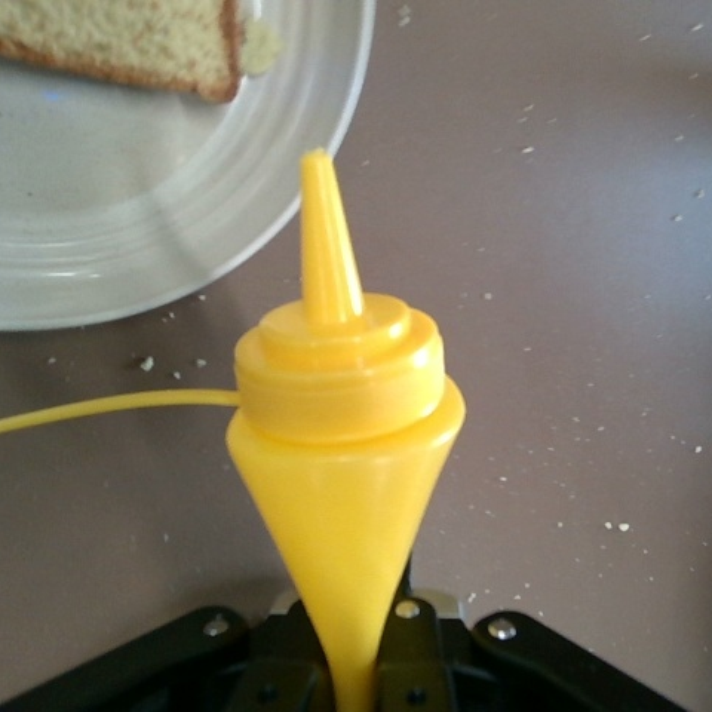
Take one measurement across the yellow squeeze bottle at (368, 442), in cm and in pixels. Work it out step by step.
True size ≈ 4.1 cm
Edge pixels: (240, 403), (440, 465)
Size in pixels = √((440 − 240)² + (465 − 403)²) = 209 px
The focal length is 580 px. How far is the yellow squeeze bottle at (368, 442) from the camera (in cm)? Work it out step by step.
Depth = focal length × true size ÷ size in pixels = 580 × 4.1 ÷ 209 = 11.4 cm
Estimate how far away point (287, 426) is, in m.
0.103
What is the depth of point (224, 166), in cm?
19.6
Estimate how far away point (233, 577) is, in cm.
26.3
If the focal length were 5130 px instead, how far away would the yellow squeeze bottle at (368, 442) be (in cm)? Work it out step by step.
Depth = focal length × true size ÷ size in pixels = 5130 × 4.1 ÷ 209 = 100.6 cm
